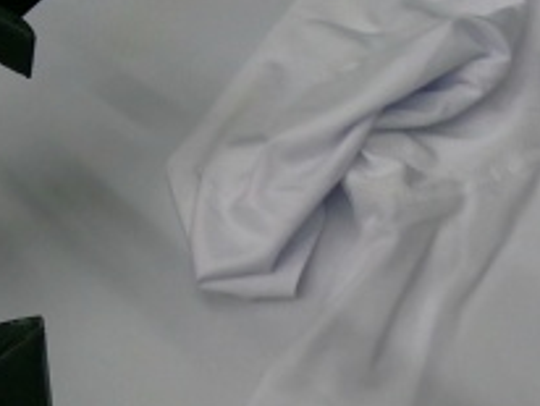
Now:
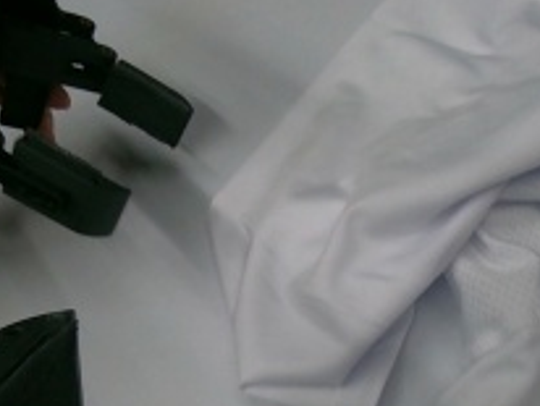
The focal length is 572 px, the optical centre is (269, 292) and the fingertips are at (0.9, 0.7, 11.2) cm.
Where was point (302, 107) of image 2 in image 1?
[238, 81]
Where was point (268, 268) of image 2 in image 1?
[214, 196]
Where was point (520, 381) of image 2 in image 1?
[389, 242]
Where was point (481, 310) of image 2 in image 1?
[364, 202]
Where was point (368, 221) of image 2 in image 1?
[282, 150]
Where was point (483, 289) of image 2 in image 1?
[365, 188]
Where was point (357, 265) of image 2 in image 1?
[277, 182]
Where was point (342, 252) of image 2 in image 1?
[265, 174]
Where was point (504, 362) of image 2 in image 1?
[379, 233]
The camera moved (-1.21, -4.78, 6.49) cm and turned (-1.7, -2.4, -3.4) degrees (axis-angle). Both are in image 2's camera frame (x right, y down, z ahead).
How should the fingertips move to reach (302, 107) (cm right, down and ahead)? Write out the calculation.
In image 1: (238, 81)
Lens distortion: small
Corrected for the turn = (238, 81) rotated by (1.7, 2.4, 3.4) degrees = (275, 61)
Shift in y = 61 − 107 = -46 px
Pixels from centre = 61 − 292 = -231 px
Depth = (focal length × move down − pixels from centre × move ahead) / shift = (572 × (-4.78) − (-231) × 6.49) / (-46) = (-2734.16 − (-1499.19)) / (-46) = -1234.97 / (-46) = 26.8 cm
Right of the camera = (x − centre x) × depth / focal length = (302 − 269) × 26.8 / 572 = 1.5 cm
Down from the camera = (y − centre y) × depth / focal length = (107 − 292) × 26.8 / 572 = -8.7 cm
Offset = (right, down, depth) − fingertips = (1.5, -8.7, 26.8) − (0.9, 0.7, 11.2) = (0.6, -9.4, 15.6) cm
Is that point where the fingertips would close? no
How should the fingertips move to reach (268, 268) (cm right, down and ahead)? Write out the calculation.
In image 1: (214, 196)
Lens distortion: small
Corrected for the turn = (214, 196) rotated by (1.7, 2.4, 3.4) degrees = (244, 176)
Shift in y = 176 − 268 = -92 px
Pixels from centre = 176 − 292 = -116 px
Depth = (focal length × move down − pixels from centre × move ahead) / shift = (572 × (-4.78) − (-116) × 6.49) / (-92) = (-2734.16 − (-752.84)) / (-92) = -1981.32 / (-92) = 21.5 cm
Right of the camera = (x − centre x) × depth / focal length = (268 − 269) × 21.5 / 572 = 0.0 cm
Down from the camera = (y − centre y) × depth / focal length = (268 − 292) × 21.5 / 572 = -0.9 cm
Offset = (right, down, depth) − fingertips = (0.0, -0.9, 21.5) − (0.9, 0.7, 11.2) = (-0.9, -1.6, 10.3) cm
Is that point where the fingertips would close? no
